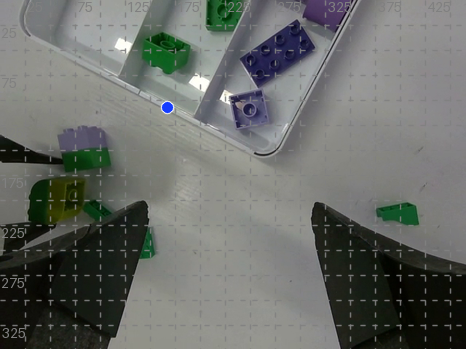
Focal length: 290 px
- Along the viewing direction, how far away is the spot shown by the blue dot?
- approximately 0.254 meters
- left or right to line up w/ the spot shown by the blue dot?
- left
